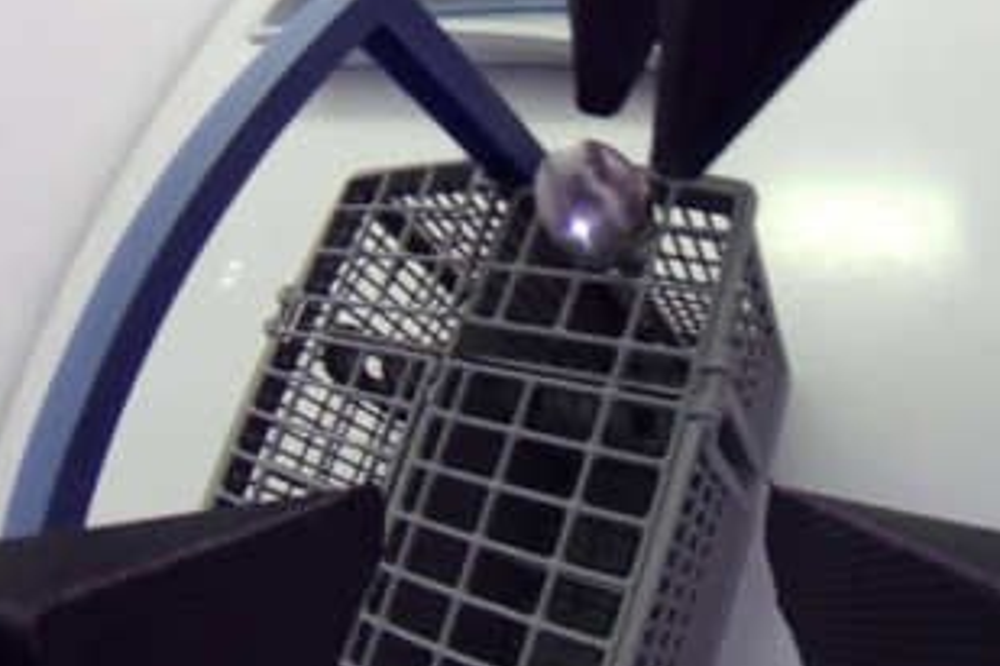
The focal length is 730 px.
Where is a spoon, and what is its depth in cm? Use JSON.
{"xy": [590, 198], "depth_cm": 18.4}
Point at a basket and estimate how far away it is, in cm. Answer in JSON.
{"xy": [522, 531], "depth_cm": 18.0}
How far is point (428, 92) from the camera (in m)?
0.179
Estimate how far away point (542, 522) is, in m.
0.182
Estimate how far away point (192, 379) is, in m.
0.418
